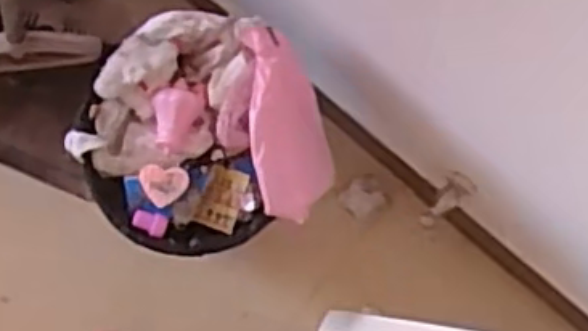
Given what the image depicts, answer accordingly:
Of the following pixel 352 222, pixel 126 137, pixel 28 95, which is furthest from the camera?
pixel 352 222

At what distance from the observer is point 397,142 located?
48.80 inches

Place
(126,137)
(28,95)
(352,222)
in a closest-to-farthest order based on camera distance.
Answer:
(126,137)
(28,95)
(352,222)

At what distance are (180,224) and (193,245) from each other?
0.089ft

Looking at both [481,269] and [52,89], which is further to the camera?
[481,269]

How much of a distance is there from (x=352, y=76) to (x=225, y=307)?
34.5cm

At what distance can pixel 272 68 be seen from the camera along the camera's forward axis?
3.318ft

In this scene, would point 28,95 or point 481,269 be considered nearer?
point 28,95

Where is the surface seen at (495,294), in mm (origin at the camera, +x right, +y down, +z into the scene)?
(260, 167, 1327)

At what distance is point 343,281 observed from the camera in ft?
4.308

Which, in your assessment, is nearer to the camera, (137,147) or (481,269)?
(137,147)

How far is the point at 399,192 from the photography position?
1319 mm

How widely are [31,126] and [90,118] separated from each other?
0.606 feet

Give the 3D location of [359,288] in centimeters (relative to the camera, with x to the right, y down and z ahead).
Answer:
(8.3, 16.3, 131.7)

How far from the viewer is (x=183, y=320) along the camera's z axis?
124.6 centimetres

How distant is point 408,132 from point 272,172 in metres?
0.268

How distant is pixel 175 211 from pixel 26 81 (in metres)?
0.280

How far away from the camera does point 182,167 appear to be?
1.028 metres

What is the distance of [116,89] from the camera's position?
1.007 m

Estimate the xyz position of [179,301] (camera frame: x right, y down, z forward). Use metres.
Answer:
(-0.152, 0.179, 1.254)

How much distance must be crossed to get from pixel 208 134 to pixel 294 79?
0.111 meters

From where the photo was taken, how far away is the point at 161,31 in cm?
103.8

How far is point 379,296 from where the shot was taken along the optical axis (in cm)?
131.9
